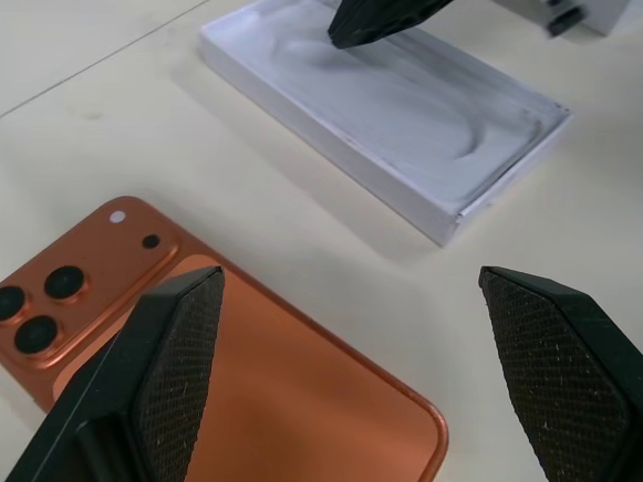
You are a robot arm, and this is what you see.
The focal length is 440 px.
| the spot at (498, 82) range from camera (centimeters) | 23.2 |
| the spot at (497, 328) or the spot at (148, 250) in front | spot at (497, 328) |
| Euclidean the spot at (504, 278)–the spot at (187, 25) (centimeters) | 28.5 |
| the spot at (187, 25) depth estimate (centimeters) | 29.4 |
| less depth (the spot at (636, 25) vs the spot at (49, 314)) | spot at (49, 314) |
